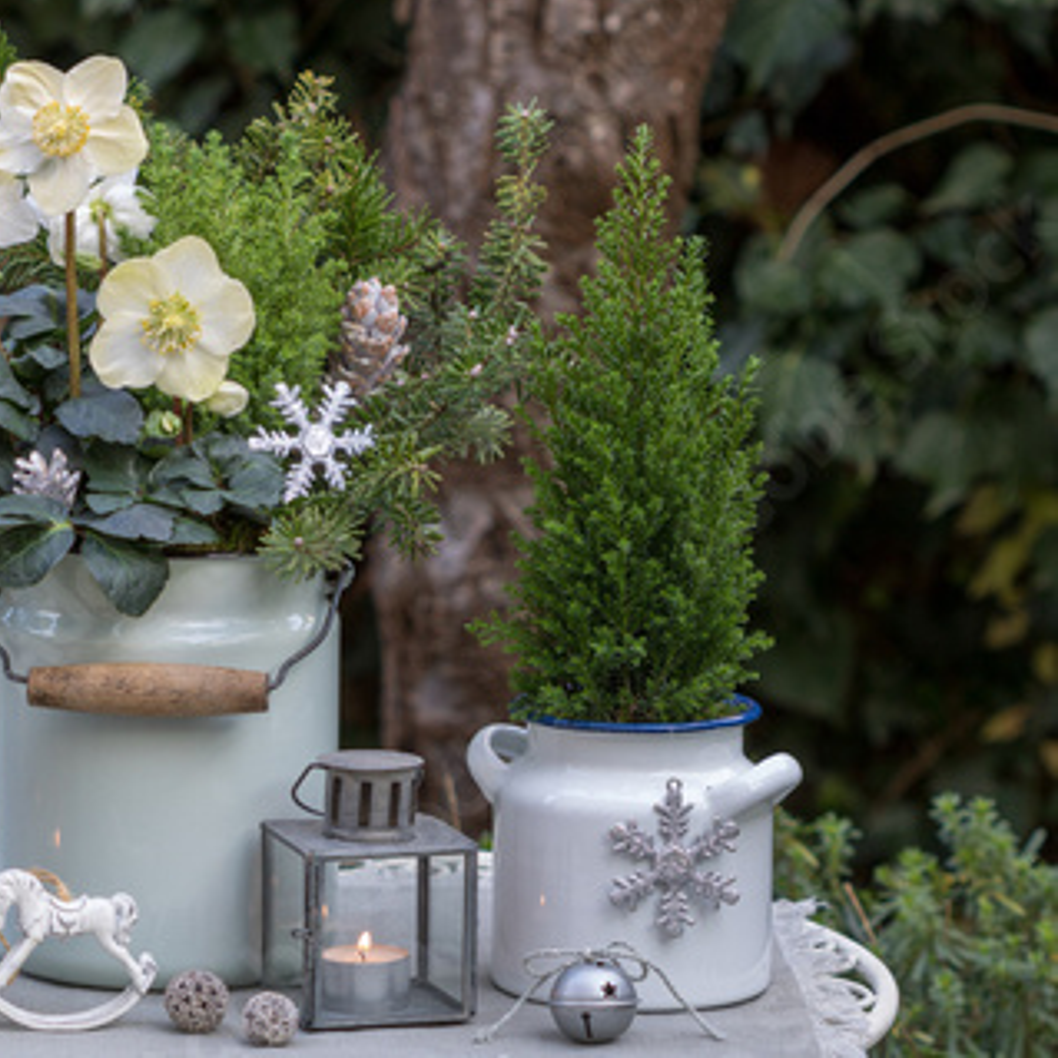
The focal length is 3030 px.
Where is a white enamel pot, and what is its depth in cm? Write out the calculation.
Location: (157, 751)
Endpoints: (101, 986), (200, 558)
Apparent size = sqrt((200 - 101)**2 + (986 - 558)**2) = 439 px
Real size ~ 20.0 cm
Distance from the camera = focal length * real size / apparent size = 3030 * 20.0 / 439 = 138.0 cm
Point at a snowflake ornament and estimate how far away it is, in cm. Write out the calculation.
Location: (674, 863)
Endpoints: (668, 936), (681, 784)
Apparent size = sqrt((681 - 668)**2 + (936 - 784)**2) = 153 px
Real size ~ 6.7 cm
Distance from the camera = focal length * real size / apparent size = 3030 * 6.7 / 153 = 132.7 cm
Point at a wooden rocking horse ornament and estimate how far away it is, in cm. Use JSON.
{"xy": [58, 923], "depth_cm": 133.5}
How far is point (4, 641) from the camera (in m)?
1.411
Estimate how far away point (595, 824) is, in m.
1.335
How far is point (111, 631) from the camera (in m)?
1.376
